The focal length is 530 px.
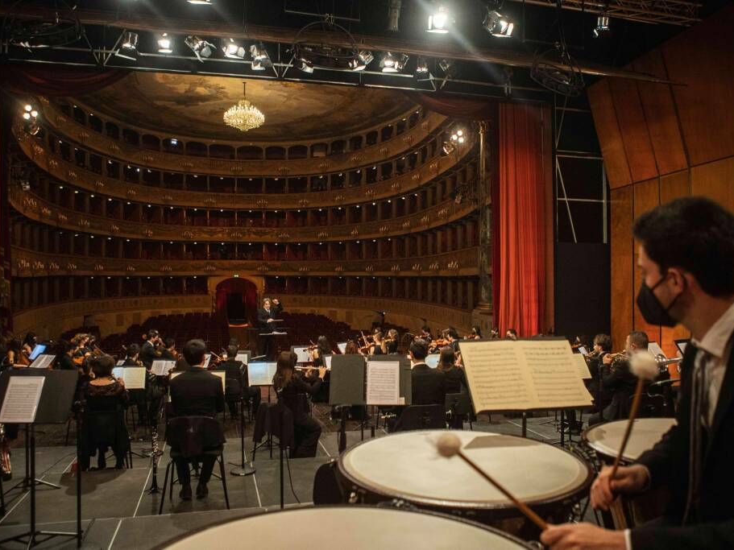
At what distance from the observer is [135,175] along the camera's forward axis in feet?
88.7

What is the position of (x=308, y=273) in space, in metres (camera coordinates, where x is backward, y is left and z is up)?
(-28.79, 3.16, 0.09)

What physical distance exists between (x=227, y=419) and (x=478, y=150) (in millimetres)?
11187

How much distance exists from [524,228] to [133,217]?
21.4m

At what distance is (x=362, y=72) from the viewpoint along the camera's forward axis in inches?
427

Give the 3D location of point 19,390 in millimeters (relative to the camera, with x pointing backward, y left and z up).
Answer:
(-4231, 2771, -926)

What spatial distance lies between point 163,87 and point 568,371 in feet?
71.2

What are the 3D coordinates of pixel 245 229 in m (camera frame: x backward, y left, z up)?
(-29.09, 6.70, 2.53)

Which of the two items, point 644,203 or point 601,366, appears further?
point 644,203

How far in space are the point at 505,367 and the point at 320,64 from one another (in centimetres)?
758

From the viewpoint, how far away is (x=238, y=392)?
822cm

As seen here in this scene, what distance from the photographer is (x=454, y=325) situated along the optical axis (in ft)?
59.9

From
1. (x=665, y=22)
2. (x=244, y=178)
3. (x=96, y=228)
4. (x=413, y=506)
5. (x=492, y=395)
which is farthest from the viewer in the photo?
(x=244, y=178)

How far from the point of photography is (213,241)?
1140 inches

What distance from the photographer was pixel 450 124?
18.7m

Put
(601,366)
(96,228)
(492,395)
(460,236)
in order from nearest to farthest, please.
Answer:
(492,395) < (601,366) < (460,236) < (96,228)

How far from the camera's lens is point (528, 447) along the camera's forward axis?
9.41 feet

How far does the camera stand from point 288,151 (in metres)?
29.9

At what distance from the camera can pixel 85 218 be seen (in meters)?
22.5

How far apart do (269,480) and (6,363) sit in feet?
18.6

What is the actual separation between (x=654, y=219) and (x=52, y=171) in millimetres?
21646

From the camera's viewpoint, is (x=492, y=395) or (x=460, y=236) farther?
(x=460, y=236)

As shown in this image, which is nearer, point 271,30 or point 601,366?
point 601,366
